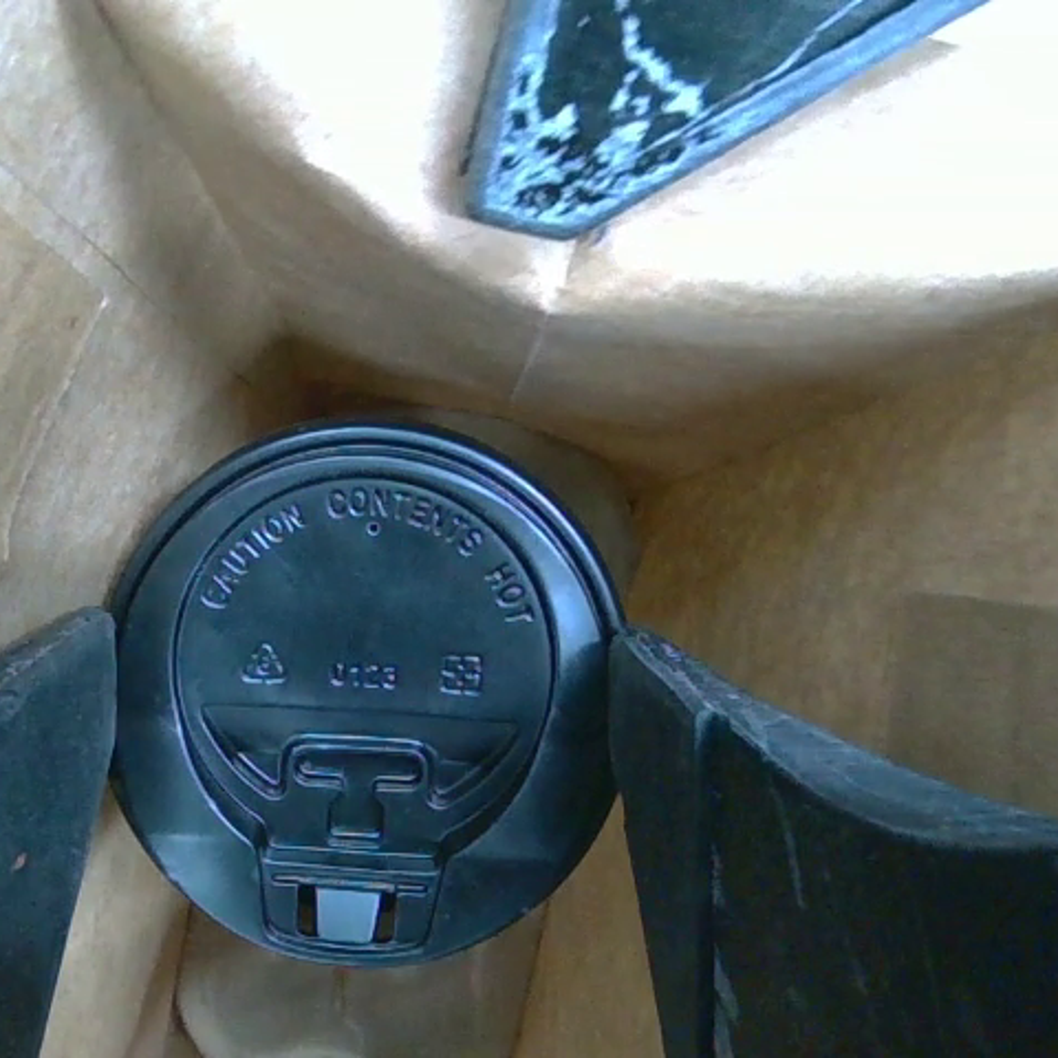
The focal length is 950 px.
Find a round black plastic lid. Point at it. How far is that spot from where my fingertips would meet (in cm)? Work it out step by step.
Where the fingertips would meet: pixel (360, 638), depth ≈ 14.9 cm
Round black plastic lid: pixel (364, 596), depth ≈ 14.3 cm
Ahead = object depth − fingertip depth = 14.3 − 14.9 = -0.6 cm
Right of the fingertips ≈ 0.1 cm
Down from the fingertips ≈ -0.7 cm
Distance = √(ahead² + right² + down²) = √((-0.6)² + 0.1² + (-0.7)²) = 0.9 cm
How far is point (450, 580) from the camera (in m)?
0.143
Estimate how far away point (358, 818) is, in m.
0.140
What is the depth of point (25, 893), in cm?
11.1
